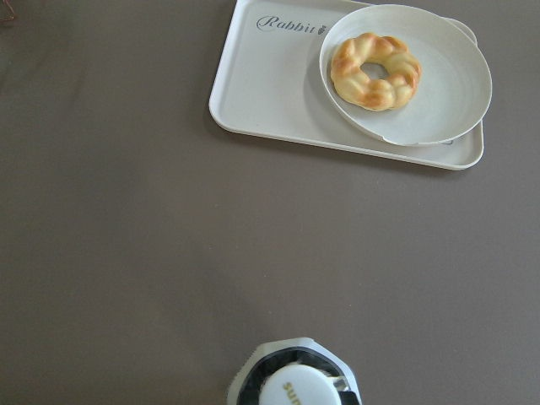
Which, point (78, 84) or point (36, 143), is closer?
point (36, 143)

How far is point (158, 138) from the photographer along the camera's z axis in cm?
42.5

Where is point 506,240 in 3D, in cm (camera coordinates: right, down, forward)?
(24.3, 3.6, 40.2)

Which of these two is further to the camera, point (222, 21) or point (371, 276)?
point (222, 21)

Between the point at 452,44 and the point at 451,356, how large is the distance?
0.362 metres

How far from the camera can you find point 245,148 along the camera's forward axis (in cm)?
42.7

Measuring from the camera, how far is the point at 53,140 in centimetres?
41.7

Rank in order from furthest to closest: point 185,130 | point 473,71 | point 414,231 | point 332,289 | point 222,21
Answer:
point 222,21
point 473,71
point 185,130
point 414,231
point 332,289

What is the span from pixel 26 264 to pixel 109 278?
0.258 feet

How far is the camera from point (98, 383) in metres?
0.329

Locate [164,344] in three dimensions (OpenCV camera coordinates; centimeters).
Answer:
(-9.3, 12.3, 34.5)

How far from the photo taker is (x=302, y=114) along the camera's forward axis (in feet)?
1.463

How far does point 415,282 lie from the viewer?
380 mm

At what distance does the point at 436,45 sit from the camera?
487 millimetres

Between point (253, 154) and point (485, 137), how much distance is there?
10.53 inches

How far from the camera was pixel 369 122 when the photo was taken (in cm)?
44.2

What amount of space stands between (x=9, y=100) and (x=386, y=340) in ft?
1.530

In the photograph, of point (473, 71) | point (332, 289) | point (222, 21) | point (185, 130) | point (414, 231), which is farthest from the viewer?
point (222, 21)

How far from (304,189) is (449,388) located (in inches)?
8.89

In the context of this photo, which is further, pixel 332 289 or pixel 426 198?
pixel 426 198

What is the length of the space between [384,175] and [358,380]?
20.6 cm

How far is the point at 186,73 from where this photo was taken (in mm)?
461

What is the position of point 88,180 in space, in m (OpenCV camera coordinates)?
(-0.186, -0.025, 0.401)
